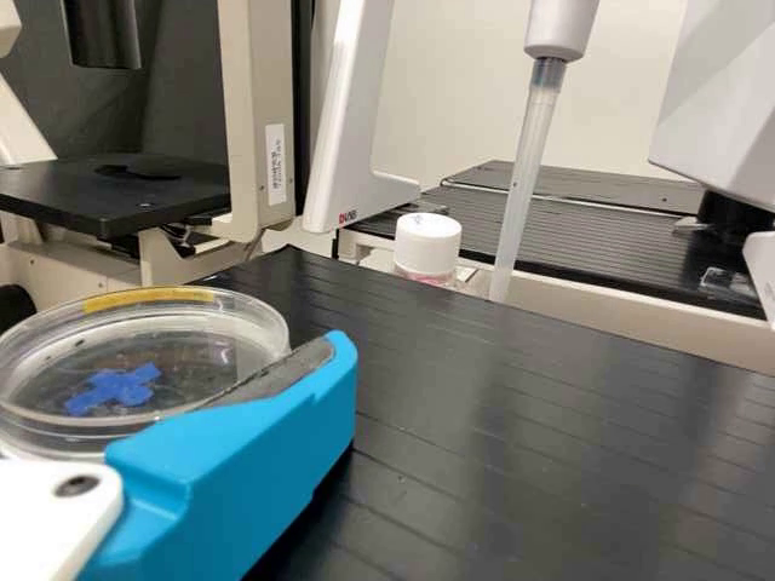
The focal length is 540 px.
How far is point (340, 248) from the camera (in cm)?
43.3
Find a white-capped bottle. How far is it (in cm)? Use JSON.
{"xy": [428, 245], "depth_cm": 32.6}
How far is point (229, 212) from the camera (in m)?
0.415
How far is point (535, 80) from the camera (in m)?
0.309
